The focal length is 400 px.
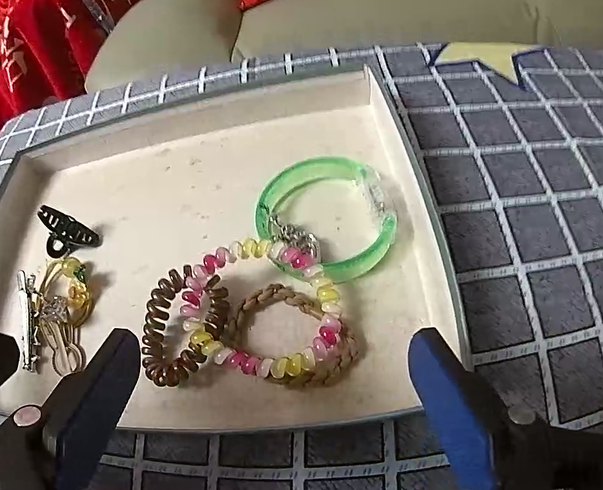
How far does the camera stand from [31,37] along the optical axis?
0.577 m

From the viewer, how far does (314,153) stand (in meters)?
0.247

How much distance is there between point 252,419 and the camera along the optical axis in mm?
165

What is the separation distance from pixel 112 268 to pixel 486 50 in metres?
0.339

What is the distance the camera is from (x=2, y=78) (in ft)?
2.233

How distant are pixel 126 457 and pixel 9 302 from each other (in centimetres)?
14.5

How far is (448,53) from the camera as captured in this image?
0.293 meters

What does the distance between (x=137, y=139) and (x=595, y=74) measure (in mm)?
395

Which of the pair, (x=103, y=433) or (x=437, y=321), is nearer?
(x=103, y=433)

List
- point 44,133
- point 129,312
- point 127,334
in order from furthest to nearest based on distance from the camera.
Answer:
1. point 44,133
2. point 129,312
3. point 127,334

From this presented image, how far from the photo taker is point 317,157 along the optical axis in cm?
24.4

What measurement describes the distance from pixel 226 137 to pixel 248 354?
155 mm

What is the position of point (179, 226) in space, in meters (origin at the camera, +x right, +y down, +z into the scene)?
(-0.072, -0.011, 0.229)

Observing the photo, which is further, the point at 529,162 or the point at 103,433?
the point at 529,162

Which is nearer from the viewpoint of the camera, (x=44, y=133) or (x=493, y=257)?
(x=493, y=257)

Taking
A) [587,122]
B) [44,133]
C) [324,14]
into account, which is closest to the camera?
[587,122]

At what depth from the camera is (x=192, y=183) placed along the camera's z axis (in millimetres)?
247

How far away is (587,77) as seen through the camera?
25.8 centimetres

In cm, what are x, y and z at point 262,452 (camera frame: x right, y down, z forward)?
(-1.6, 9.2, 15.8)

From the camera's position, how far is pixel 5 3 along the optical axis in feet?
2.058

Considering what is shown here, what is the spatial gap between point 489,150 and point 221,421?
22.0 centimetres

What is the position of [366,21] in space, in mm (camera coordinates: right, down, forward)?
(100, -324, 510)

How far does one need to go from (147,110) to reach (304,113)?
112 mm
